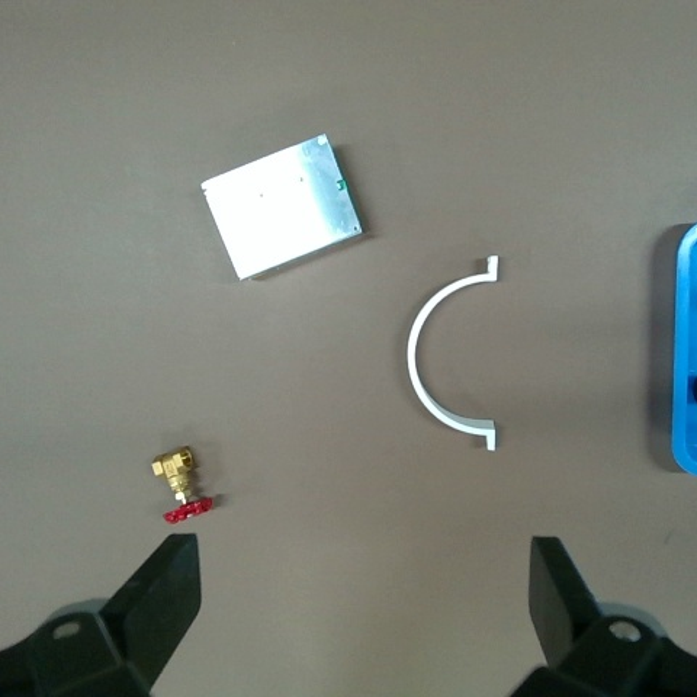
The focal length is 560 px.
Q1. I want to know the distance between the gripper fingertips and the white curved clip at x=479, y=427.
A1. around 17.0 in

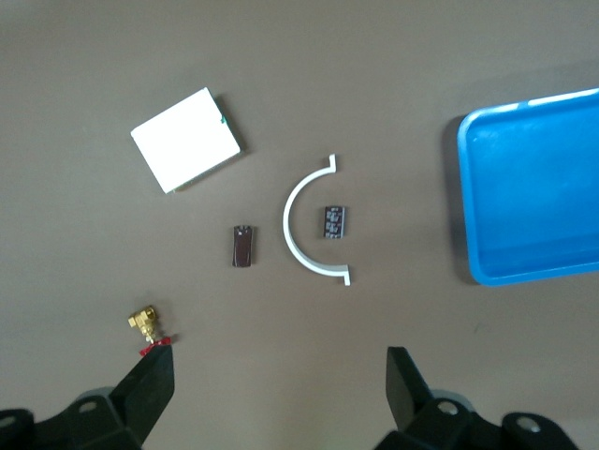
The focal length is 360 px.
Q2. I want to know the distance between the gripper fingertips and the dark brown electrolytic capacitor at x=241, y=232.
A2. around 15.8 in

